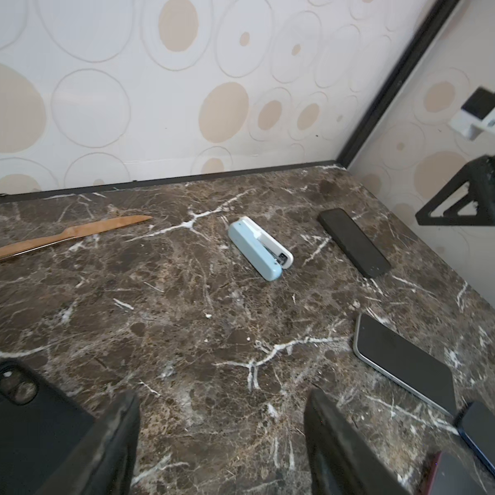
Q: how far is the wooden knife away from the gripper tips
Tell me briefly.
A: The wooden knife lies roughly 13.2 in from the fingertips.
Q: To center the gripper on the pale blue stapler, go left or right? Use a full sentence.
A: For alignment with the pale blue stapler, the direction of travel is right.
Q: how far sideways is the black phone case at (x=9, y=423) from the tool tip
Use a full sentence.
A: The arm's lateral step to align the jaws with the black phone case is 6.9 in to the left.
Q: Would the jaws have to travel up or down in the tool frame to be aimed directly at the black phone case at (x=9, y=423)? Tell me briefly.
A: It's down in the gripper's frame.
